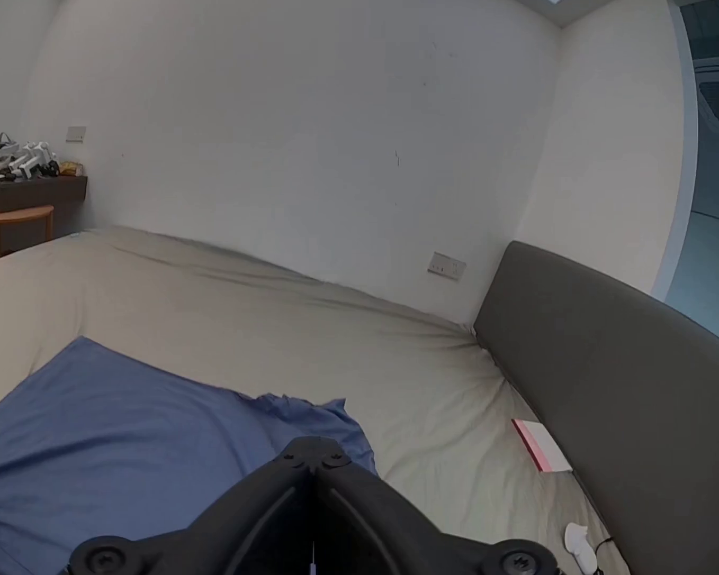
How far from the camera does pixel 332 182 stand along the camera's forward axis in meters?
1.29

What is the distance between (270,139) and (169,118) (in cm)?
54.7

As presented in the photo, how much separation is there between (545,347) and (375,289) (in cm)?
80.1

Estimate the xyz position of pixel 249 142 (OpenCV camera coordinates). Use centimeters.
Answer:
(-47.5, -67.2, 120.3)

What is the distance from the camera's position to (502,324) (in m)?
1.22

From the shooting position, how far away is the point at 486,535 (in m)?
0.38

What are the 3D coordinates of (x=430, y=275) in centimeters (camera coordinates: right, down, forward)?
(34.6, -5.9, 143.7)

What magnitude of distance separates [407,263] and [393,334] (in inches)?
17.56

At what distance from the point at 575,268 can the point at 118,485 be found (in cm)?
129.4

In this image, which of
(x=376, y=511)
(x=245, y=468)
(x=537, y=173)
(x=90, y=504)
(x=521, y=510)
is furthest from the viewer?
(x=537, y=173)

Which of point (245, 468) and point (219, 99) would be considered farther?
point (219, 99)

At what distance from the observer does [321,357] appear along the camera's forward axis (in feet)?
2.56

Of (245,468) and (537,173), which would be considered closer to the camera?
(245,468)

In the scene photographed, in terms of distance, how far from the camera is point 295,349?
0.77 metres

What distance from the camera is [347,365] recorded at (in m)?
0.79

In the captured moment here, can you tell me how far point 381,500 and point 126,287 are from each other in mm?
982

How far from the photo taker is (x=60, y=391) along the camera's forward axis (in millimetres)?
321

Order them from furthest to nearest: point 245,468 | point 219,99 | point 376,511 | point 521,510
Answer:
point 219,99
point 521,510
point 245,468
point 376,511

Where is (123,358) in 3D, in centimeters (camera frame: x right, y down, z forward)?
(-48.4, 14.1, 47.7)

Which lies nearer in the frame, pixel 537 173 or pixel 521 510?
pixel 521 510

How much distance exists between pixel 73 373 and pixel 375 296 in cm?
124.7

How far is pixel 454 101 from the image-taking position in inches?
47.26

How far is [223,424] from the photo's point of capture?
1.460ft
